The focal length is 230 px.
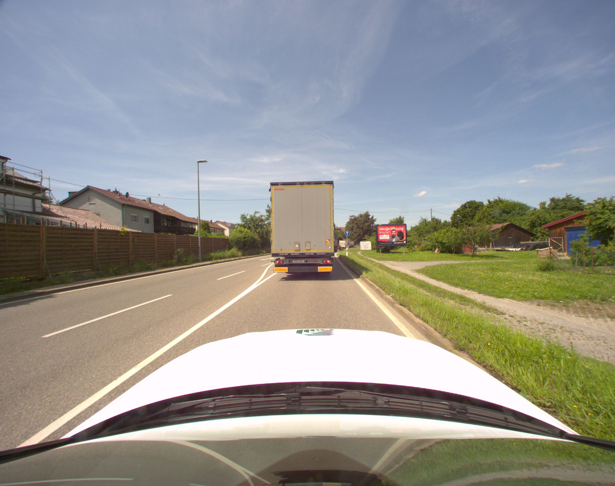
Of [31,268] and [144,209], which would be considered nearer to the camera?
[31,268]

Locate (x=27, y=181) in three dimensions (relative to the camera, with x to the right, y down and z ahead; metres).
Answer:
(-25.65, -5.36, 20.80)

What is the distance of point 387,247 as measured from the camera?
35.7 m

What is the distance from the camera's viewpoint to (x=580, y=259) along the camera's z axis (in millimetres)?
13948

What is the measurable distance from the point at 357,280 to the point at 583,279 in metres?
9.20

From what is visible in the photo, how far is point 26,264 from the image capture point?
779 centimetres

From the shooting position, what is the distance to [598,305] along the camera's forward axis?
21.7 feet

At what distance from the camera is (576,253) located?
14.1 m

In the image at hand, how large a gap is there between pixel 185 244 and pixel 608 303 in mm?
20799

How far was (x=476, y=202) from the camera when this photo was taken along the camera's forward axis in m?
63.2

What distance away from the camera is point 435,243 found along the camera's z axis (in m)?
35.4

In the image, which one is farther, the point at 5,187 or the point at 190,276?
the point at 5,187

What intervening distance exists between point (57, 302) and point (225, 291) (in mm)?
4367

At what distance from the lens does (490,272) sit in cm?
1221

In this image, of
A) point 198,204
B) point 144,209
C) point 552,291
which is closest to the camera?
point 552,291

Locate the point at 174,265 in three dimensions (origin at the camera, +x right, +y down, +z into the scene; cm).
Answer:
(-901, 156, 1511)

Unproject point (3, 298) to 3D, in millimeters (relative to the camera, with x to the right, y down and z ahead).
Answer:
(-8618, 1558, 6429)

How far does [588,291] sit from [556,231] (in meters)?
27.9

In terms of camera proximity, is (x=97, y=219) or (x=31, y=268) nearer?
(x=31, y=268)

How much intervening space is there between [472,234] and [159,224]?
46.4 meters

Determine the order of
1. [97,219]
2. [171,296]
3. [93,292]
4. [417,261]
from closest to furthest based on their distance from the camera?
[171,296]
[93,292]
[417,261]
[97,219]

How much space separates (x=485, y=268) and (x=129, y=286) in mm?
18282

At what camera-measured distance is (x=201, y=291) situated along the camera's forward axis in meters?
7.58
